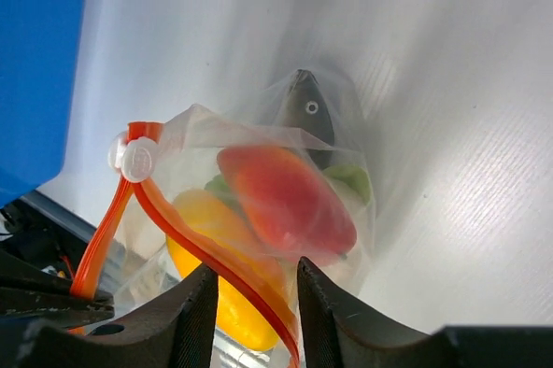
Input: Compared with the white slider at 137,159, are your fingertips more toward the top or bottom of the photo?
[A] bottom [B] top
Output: A
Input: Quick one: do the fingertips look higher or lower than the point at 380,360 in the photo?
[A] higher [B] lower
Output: A
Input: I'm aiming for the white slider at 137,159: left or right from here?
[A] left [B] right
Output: A
